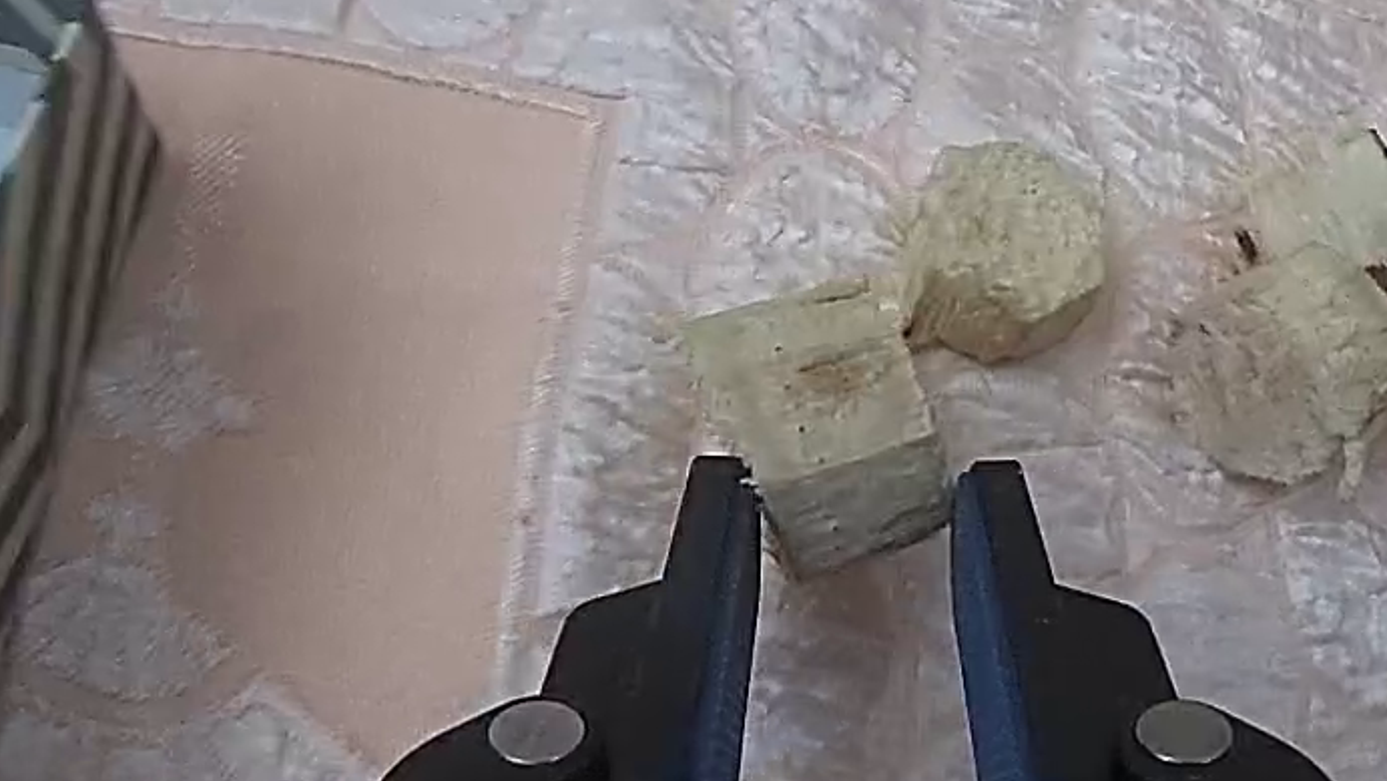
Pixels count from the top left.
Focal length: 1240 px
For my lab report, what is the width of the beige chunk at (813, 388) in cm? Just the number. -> 2.0
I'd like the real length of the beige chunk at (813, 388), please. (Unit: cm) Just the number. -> 2.9
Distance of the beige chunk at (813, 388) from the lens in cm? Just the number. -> 12.4
